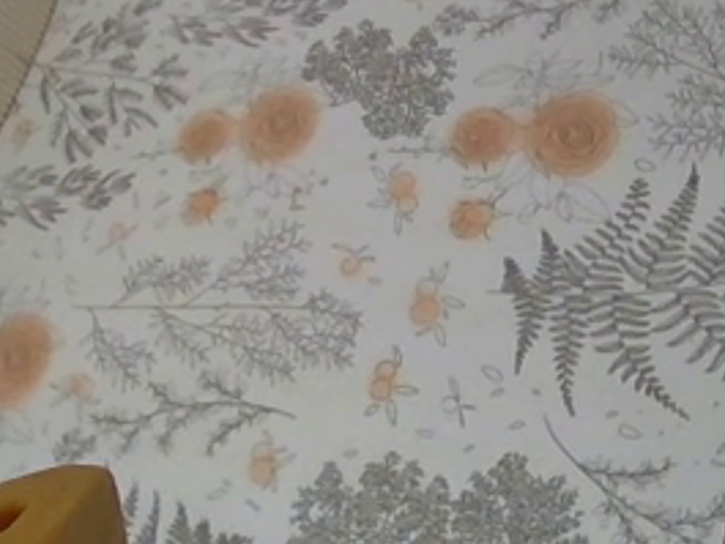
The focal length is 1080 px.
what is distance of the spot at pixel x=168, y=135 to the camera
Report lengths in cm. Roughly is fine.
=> 55 cm.
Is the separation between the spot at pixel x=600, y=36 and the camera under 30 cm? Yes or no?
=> No.
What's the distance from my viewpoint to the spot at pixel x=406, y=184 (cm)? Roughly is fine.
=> 49 cm.
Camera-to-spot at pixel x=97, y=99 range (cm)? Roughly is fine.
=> 58 cm.
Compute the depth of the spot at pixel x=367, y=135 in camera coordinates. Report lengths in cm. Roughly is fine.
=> 50 cm.
